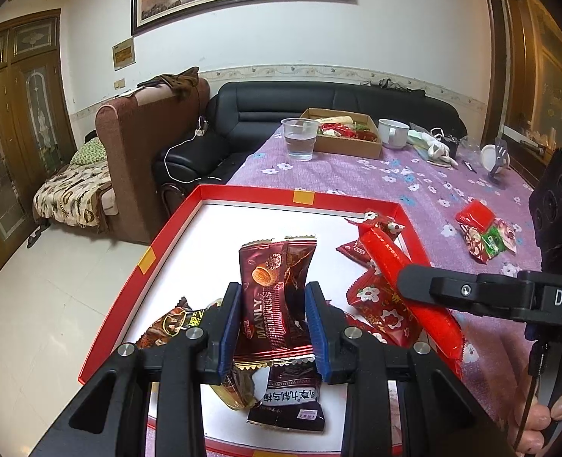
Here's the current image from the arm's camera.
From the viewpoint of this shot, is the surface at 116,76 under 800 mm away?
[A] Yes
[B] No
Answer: B
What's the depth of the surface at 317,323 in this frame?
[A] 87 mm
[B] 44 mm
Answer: A
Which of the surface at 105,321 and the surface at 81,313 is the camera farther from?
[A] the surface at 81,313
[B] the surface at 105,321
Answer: A
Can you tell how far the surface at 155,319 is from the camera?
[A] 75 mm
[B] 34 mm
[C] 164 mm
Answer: C
